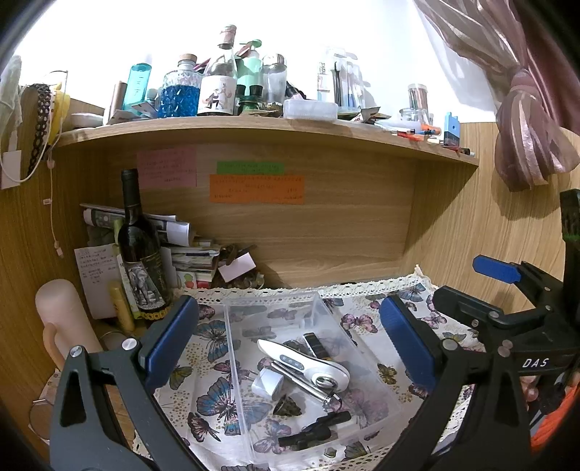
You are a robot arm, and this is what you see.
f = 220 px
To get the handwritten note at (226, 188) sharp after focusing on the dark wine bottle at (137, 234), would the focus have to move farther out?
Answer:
yes
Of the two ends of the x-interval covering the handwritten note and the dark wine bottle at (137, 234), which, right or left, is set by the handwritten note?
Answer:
right
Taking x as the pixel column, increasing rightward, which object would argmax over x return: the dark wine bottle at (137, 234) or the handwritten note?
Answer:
the handwritten note
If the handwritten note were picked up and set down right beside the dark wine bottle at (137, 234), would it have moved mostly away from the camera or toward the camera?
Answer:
toward the camera
